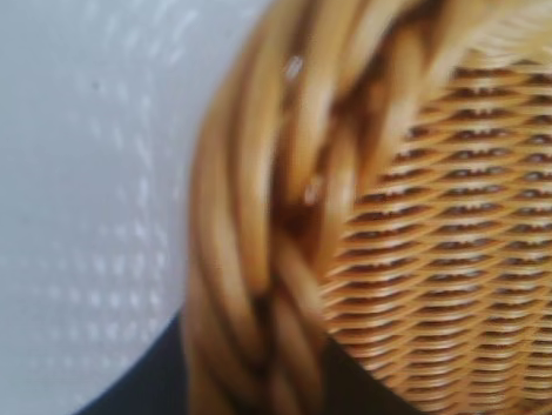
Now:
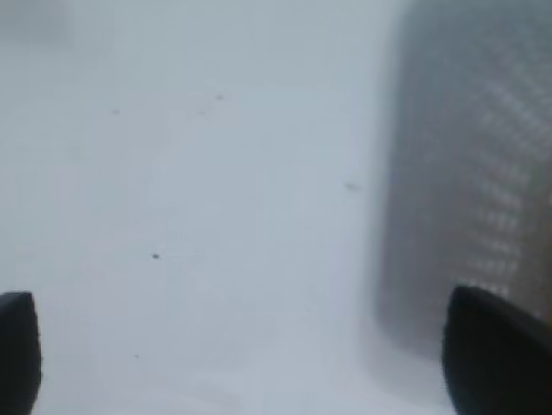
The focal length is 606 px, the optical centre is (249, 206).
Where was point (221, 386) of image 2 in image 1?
out of view
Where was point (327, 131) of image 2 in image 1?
out of view
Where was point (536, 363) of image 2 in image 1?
on the gripper
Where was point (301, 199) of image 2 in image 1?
out of view
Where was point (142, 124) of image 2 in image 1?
out of view
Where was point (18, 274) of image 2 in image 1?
out of view
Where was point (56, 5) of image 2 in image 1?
out of view
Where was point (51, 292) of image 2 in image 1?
out of view
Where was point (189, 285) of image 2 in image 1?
out of view
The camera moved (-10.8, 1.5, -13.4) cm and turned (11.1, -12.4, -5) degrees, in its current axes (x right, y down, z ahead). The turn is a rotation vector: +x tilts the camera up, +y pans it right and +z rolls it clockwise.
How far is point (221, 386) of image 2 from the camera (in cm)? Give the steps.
Same point in image 1: out of view, so can't triangulate
Depth ≈ 29.7 cm
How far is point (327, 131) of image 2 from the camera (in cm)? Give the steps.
Same point in image 1: out of view, so can't triangulate
Depth ≈ 27.2 cm
